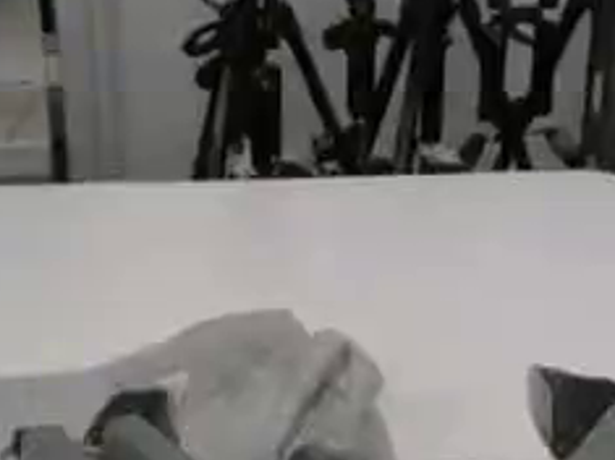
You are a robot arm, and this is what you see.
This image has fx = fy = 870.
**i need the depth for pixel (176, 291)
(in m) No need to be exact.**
Approximately 0.49 meters.

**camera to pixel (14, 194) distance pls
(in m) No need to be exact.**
Pixel (14, 194) sits about 0.66 meters away.

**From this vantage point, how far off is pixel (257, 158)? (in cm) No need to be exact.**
About 111 centimeters from the camera.

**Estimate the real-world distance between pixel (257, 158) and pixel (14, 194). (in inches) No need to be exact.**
Close to 19 inches.

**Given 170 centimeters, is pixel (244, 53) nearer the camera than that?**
yes

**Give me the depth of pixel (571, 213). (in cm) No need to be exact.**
61 centimeters, roughly.

